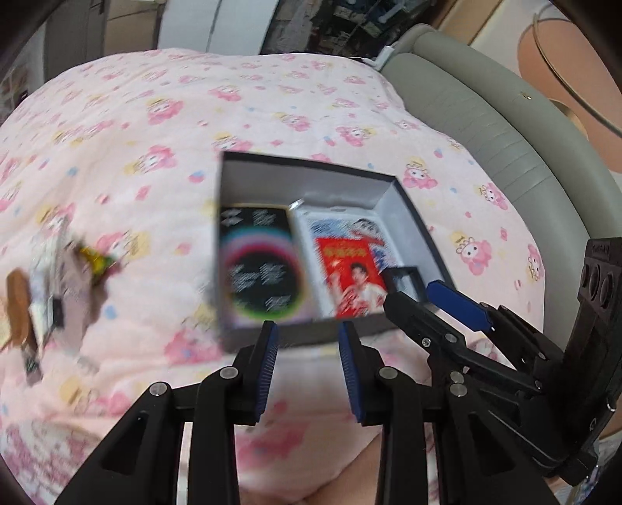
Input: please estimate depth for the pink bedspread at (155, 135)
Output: approximately 36.3 centimeters
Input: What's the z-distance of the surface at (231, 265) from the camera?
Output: approximately 27.5 centimeters
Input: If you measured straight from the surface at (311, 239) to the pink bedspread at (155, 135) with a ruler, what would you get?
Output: approximately 38.7 centimeters
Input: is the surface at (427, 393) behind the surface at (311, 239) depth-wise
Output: no
